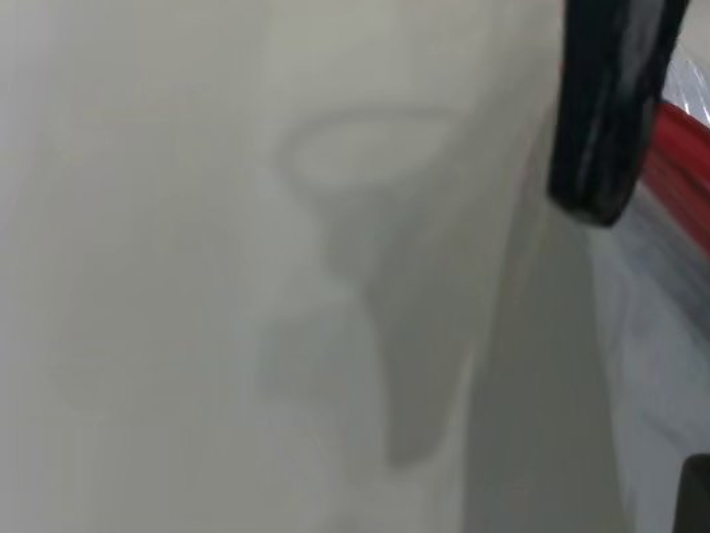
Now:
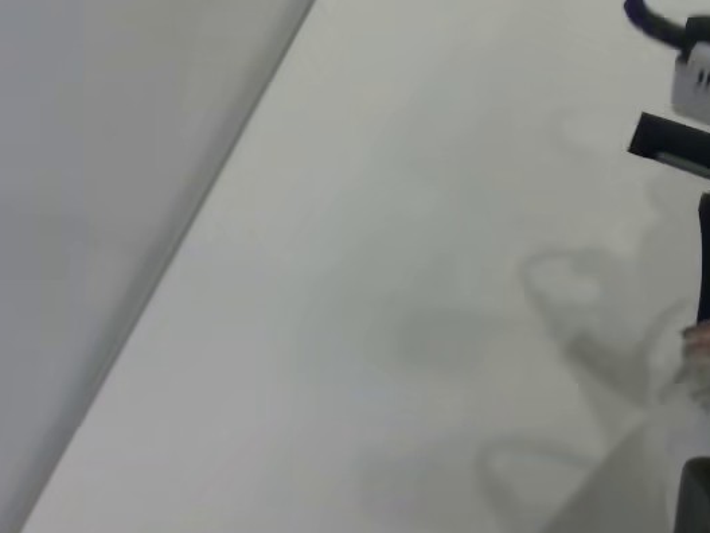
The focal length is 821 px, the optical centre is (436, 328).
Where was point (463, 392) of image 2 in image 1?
[244, 249]
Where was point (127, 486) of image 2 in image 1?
out of view
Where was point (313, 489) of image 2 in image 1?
[44, 417]
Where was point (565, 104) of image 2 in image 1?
out of view
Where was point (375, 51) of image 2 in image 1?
out of view
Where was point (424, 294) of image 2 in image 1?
[175, 114]
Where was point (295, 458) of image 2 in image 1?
[12, 378]
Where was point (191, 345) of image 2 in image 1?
out of view
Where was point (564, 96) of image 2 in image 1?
out of view
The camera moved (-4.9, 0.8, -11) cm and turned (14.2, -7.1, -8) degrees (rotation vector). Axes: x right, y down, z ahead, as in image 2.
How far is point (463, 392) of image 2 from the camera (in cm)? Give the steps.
Match in image 1: (244, 249)
Lens distortion: small
Without the rotation = (244, 249) rotated by (-14.2, 7.1, 8) degrees = (347, 434)
Parallax in x = 347 - 463 = -116 px
Pixels from centre = 347 - 436 = -89 px
Depth = (focal length × move right - pixels from centre × move ahead) / parallax = (821 × (-4.9) - (-89) × (-11)) / (-116) = (-4022.9 - 979) / (-116) = -5001.9 / (-116) = 43.1 cm
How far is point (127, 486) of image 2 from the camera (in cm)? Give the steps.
Match in image 1: out of view, so can't triangulate
Depth ≈ 39.7 cm
